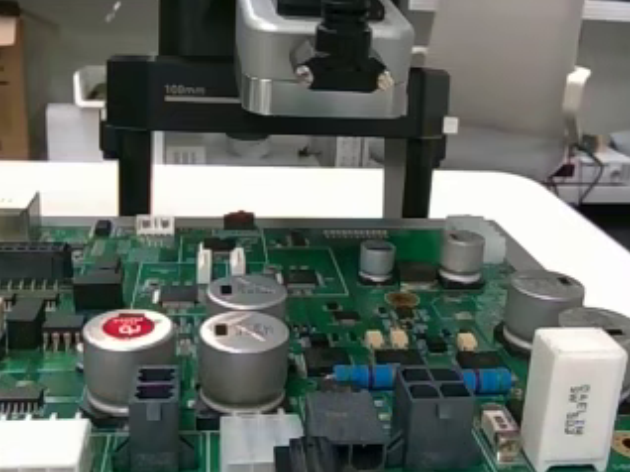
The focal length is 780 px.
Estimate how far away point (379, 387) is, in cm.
17.1
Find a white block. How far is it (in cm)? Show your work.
Location: (573, 391)
Endpoints: (561, 464), (583, 329)
Apparent size = sqrt((583 - 561)**2 + (464 - 329)**2) = 137 px
Actual size ~ 2.6 cm
Depth = focal length * actual size / apparent size = 780 * 2.6 / 137 = 14.8 cm
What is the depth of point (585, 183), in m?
2.929
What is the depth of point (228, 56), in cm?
24.0
